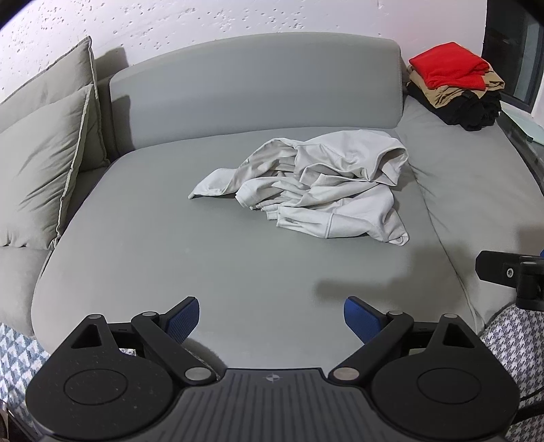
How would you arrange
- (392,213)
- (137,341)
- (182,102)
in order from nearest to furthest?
(137,341) → (392,213) → (182,102)

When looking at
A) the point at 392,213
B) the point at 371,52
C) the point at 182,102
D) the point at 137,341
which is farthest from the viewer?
the point at 182,102

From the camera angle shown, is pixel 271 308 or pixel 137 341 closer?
pixel 137 341

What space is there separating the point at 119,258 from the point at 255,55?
0.56m

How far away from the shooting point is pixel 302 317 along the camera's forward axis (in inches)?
11.61

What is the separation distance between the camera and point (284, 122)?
1.982ft

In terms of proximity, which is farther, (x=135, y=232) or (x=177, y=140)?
(x=177, y=140)

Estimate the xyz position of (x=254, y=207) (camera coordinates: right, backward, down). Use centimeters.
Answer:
(-4.2, -41.9, -5.1)

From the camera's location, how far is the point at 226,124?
0.62 m

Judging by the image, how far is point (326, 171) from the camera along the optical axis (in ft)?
1.40

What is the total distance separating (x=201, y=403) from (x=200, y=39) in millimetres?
841

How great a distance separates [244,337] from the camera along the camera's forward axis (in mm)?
284

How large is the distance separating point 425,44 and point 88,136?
1050 millimetres

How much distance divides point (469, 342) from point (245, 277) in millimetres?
294

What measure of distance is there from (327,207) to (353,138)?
0.15 m

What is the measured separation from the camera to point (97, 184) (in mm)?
553

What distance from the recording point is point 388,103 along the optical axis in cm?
54.6

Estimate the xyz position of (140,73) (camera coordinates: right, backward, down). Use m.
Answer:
(-0.407, -0.545, -0.483)

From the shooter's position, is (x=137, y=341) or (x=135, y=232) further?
(x=135, y=232)

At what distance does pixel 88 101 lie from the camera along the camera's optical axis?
1.532 ft

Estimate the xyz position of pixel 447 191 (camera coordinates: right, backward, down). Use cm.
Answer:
(30.9, -39.2, -8.5)

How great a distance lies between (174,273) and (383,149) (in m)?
0.37

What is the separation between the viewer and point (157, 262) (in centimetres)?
36.7
